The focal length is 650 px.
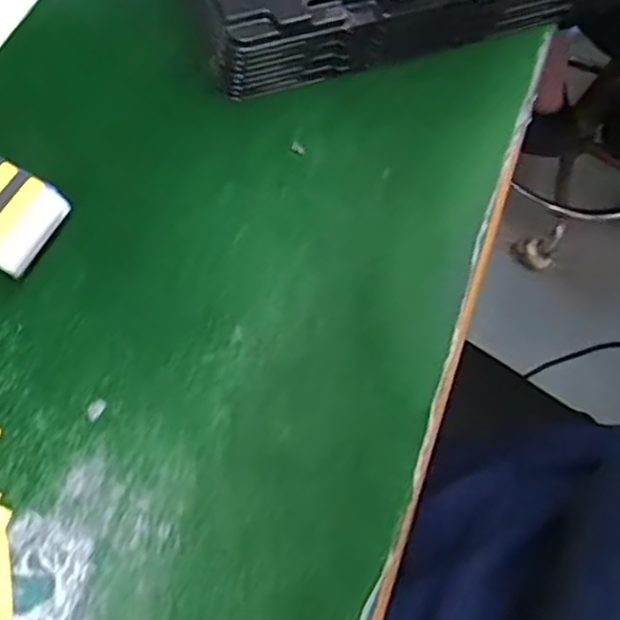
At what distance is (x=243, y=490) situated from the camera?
28.9 centimetres

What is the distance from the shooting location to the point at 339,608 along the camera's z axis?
0.283 meters

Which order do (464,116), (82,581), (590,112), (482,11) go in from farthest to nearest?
(590,112), (464,116), (482,11), (82,581)

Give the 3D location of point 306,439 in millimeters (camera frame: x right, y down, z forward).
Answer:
(-4, 53, 299)

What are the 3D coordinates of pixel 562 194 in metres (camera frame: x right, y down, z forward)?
(0.392, -0.193, 1.121)

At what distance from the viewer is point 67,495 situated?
27.7 cm

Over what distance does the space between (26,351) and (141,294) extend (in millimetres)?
60

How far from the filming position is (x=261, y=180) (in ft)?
1.095

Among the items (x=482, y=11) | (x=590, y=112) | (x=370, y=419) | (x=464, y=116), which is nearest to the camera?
(x=370, y=419)

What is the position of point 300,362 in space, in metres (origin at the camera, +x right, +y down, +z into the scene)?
(-0.006, 0.022, 0.310)

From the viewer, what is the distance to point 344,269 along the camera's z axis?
0.328 metres

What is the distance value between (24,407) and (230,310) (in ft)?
0.338

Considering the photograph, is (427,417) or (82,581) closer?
(82,581)

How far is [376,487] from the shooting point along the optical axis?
0.298 m

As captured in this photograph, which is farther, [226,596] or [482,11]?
[482,11]

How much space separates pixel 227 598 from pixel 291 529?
3.5cm

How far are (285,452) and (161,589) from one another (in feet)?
0.236

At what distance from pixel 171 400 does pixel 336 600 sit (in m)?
0.098

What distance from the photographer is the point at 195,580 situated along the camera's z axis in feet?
0.910

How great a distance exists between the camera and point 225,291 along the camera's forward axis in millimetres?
313

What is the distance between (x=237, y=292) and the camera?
31.4 centimetres

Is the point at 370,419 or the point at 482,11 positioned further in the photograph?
the point at 482,11

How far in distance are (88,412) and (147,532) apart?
0.176ft
